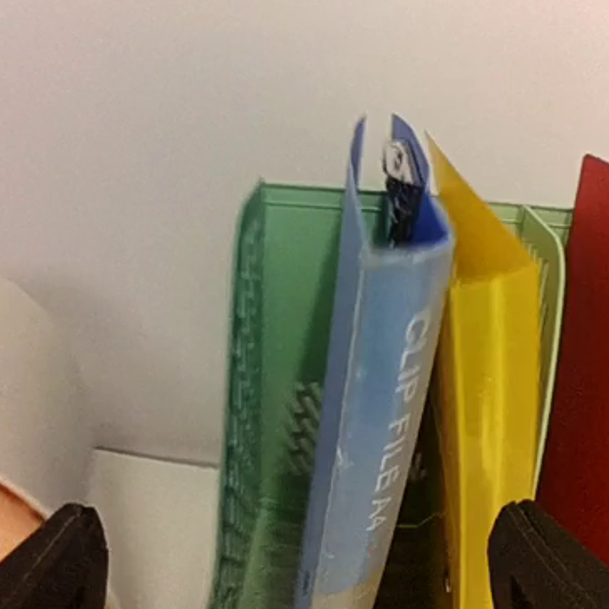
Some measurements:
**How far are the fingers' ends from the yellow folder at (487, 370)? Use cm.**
4.8 centimetres

